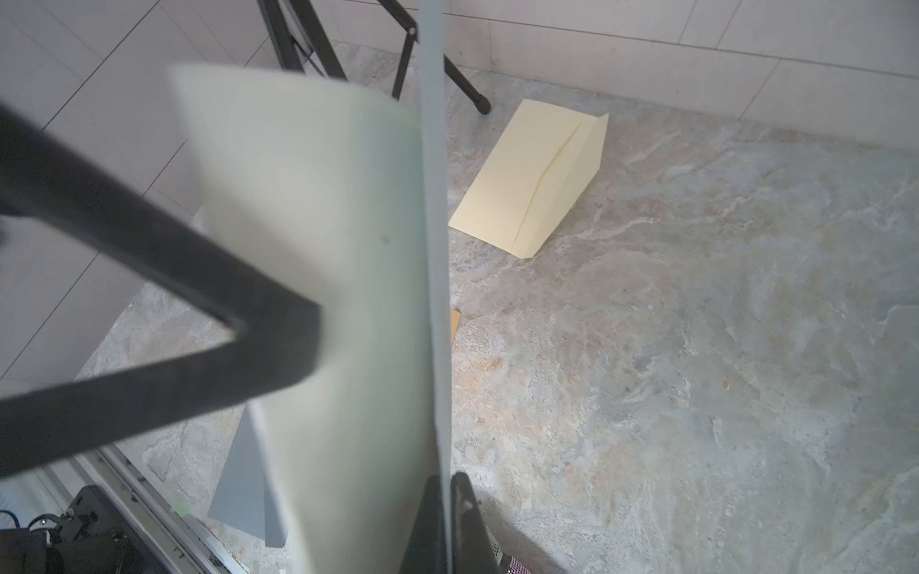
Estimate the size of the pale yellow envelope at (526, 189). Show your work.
True size ≈ 22.2 cm
Edges: (493, 245), (575, 110)
Apparent size = √((575 − 493)² + (245 − 110)²) = 158 px
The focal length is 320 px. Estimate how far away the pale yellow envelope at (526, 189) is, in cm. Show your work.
Depth = focal length × true size ÷ apparent size = 320 × 22.2 ÷ 158 = 45.0 cm
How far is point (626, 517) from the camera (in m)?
0.300
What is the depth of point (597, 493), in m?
0.311
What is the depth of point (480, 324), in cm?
39.0
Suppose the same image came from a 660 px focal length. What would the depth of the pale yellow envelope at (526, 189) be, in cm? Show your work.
Depth = focal length × true size ÷ apparent size = 660 × 22.2 ÷ 158 = 92.7 cm
